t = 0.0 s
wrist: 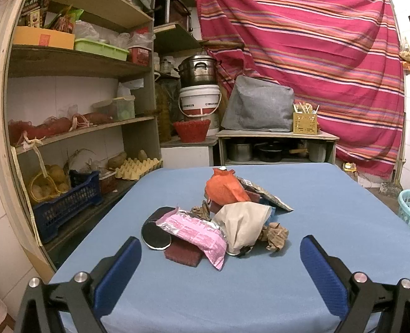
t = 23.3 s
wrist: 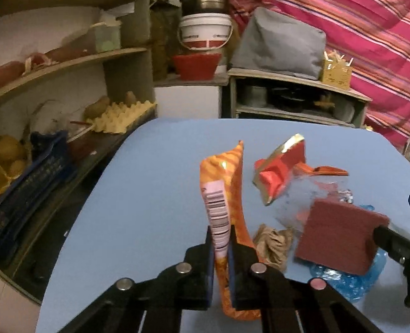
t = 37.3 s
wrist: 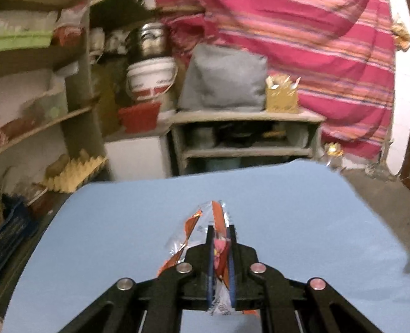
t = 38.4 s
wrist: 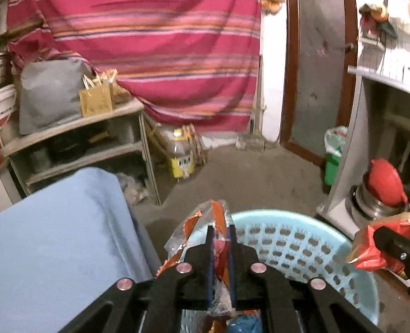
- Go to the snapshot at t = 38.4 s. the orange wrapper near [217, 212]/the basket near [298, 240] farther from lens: basket
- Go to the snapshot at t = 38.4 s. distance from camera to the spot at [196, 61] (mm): 1192
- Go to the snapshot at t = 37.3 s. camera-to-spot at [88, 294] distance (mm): 199
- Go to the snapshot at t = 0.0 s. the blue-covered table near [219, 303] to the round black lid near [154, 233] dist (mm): 164
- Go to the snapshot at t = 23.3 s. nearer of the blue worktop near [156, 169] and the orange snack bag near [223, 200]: orange snack bag
